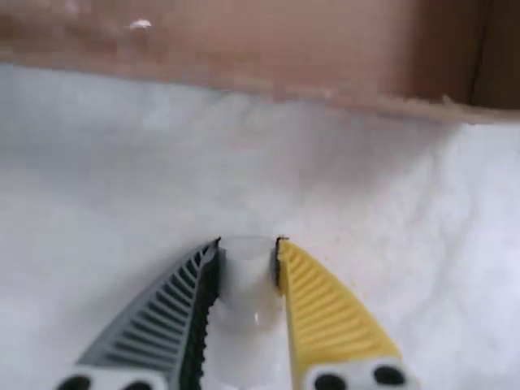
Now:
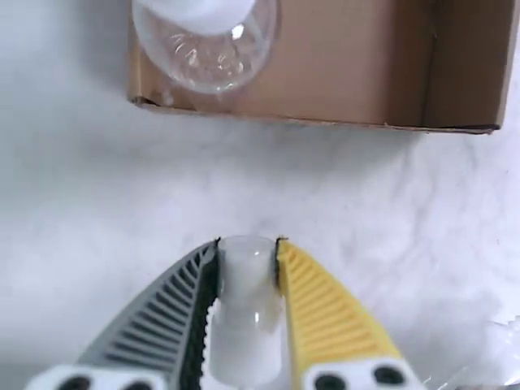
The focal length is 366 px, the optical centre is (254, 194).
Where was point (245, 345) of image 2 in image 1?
moved
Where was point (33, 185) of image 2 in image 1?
out of view
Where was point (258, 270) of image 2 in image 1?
moved
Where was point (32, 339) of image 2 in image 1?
out of view
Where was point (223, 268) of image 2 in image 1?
moved
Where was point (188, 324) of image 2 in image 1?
on the gripper
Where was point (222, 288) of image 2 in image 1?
moved
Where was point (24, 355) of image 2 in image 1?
out of view
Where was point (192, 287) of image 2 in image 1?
on the gripper
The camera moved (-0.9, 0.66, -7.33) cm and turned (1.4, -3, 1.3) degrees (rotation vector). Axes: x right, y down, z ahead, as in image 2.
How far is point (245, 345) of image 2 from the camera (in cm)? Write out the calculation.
Same point in image 1: it moved, so can't triangulate
Estimated depth ≈ 12.2 cm
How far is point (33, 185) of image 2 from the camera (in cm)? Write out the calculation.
Same point in image 1: out of view, so can't triangulate
Estimated depth ≈ 18.2 cm
